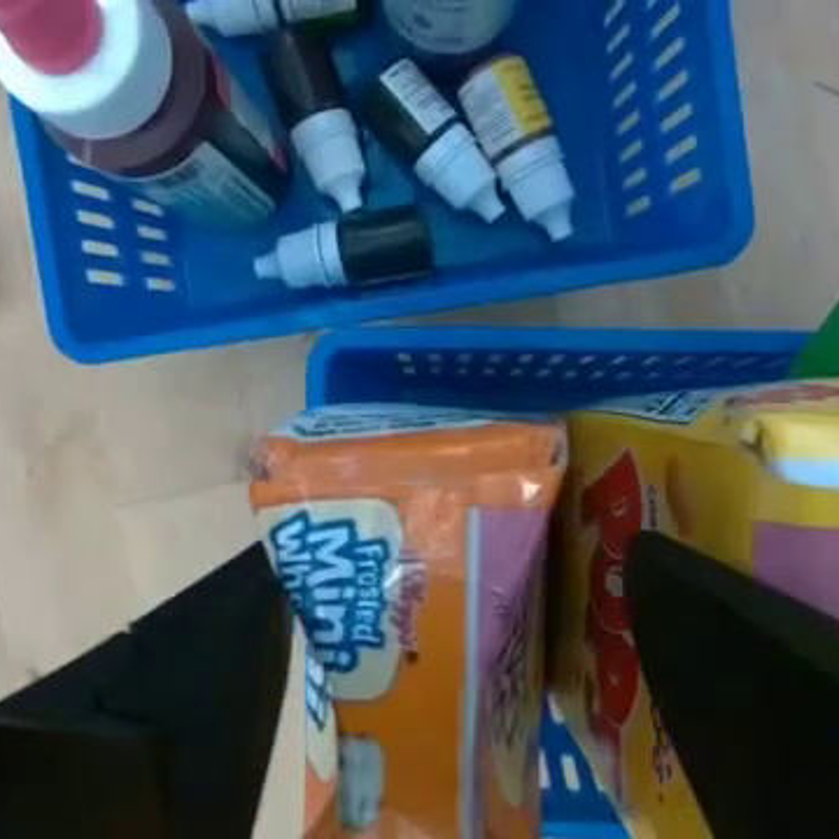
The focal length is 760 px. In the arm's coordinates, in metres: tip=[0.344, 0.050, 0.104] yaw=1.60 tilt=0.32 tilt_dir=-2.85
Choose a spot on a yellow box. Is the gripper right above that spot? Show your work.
Yellow box: at (800, 560)
Spot straight below the gripper: (455, 559)
Offset right in the picture: about 0.039 m
Offset up in the picture: about 0.004 m
Picture right, in the arm's axes = (cos(yaw), sin(yaw)) = (cos(1.60), sin(1.60)) = (-0.029, 1.000)
Picture up, in the arm's axes = (-sin(yaw), cos(yaw)) = (-1.000, -0.029)
Move = offset right * picture right + offset up * picture up = 0.039 * (-0.029, 1.000) + 0.004 * (-1.000, -0.029) = (-0.005, 0.039) m
Goal = tip + move = (0.344, 0.050) + (-0.005, 0.039) = (0.339, 0.089) m
Distance to move = sqrt((-0.005)^2 + 0.039^2) = 0.039 m
Lined up (within 0.02 m)? 0.039 >= 0.02, so no
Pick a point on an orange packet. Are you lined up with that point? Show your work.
Orange packet: at (404, 609)
Spot straight below the gripper: (455, 559)
Offset right in the picture: about -0.006 m
Offset up in the picture: about -0.002 m
Picture right, in the arm's axes = (cos(yaw), sin(yaw)) = (cos(1.60), sin(1.60)) = (-0.029, 1.000)
Picture up, in the arm's axes = (-sin(yaw), cos(yaw)) = (-1.000, -0.029)
Move = offset right * picture right + offset up * picture up = -0.006 * (-0.029, 1.000) + (-0.002) * (-1.000, -0.029) = (0.002, -0.006) m
Goal = tip + move = (0.344, 0.050) + (0.002, -0.006) = (0.346, 0.044) m
Distance to move = sqrt(0.002^2 + (-0.006)^2) = 0.006 m
Lined up (within 0.02 m)? 0.006 < 0.02, so yes
